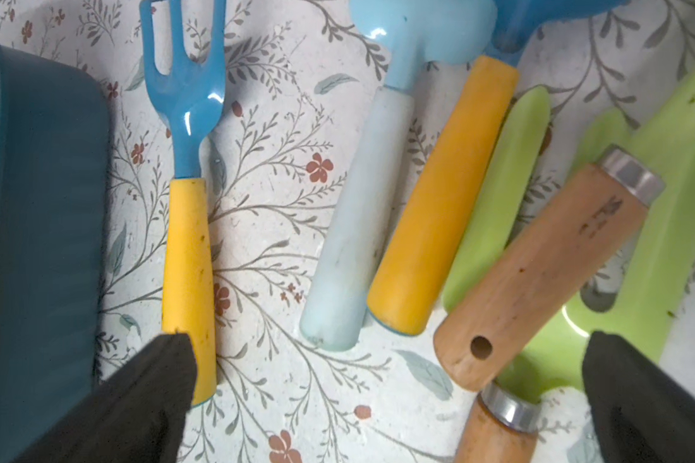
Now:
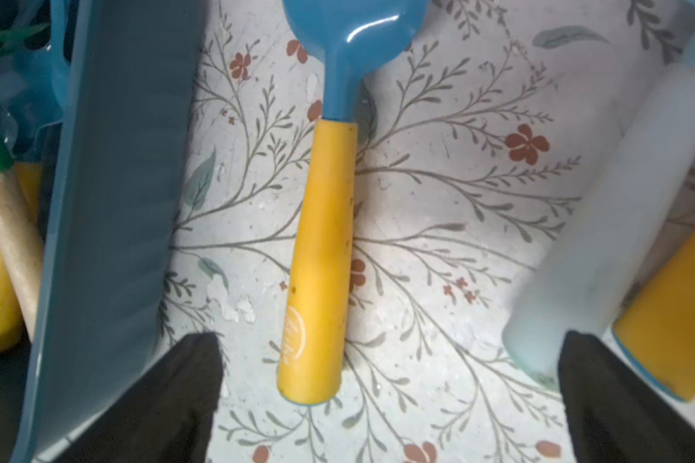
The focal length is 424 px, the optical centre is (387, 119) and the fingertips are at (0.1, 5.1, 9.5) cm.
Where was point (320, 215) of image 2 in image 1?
[176, 254]
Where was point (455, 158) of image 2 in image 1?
[277, 190]
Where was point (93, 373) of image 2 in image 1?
[23, 422]
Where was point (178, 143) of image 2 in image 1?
[96, 223]
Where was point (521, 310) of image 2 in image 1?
[312, 296]
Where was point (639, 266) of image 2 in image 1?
[376, 241]
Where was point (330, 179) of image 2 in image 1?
[181, 224]
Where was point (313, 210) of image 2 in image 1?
[172, 251]
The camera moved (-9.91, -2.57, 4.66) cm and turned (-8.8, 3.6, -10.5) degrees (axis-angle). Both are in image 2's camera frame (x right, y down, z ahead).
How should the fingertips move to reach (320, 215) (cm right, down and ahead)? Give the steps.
In image 1: (176, 254)
Lens distortion: small
With the camera's turn undone = (176, 254) rotated by (8.8, -3.6, 10.5) degrees = (133, 146)
Disparity in x = 133 - 320 = -187 px
Pixels from centre = 133 - 387 = -254 px
Depth = (focal length · move right - pixels from centre · move ahead) / disparity = (424 · (-9.91) - (-254) · 4.66) / (-187) = (-4201.84 - (-1183.64)) / (-187) = -3018.2 / (-187) = 16.1 cm
Right of the camera ≈ -2.6 cm
Down from the camera ≈ 3.4 cm
From the fingertips = (right, down, depth) - fingertips = (-2.6, 3.4, 16.1) - (0.1, 5.1, 9.5) = (-2.7, -1.7, 6.6) cm
Would closing now pinch that exact spot? no
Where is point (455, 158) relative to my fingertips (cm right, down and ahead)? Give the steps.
In image 1: (277, 190)
Lens distortion: small
With the camera's turn undone = (277, 190) rotated by (8.8, -3.6, 10.5) degrees = (244, 102)
Disparity in x = 244 - 455 = -211 px
Pixels from centre = 244 - 387 = -143 px
Depth = (focal length · move right - pixels from centre · move ahead) / disparity = (424 · (-9.91) - (-143) · 4.66) / (-211) = (-4201.84 - (-666.38)) / (-211) = -3535.46 / (-211) = 16.8 cm
Right of the camera = (x - centre x) · depth / focal length = (455 - 387) · 16.8 / 424 = 2.7 cm
Down from the camera = (y - centre y) · depth / focal length = (158 - 119) · 16.8 / 424 = 1.5 cm
From the fingertips = (right, down, depth) - fingertips = (2.7, 1.5, 16.8) - (0.1, 5.1, 9.5) = (2.6, -3.6, 7.3) cm
Would closing now pinch that exact spot? no
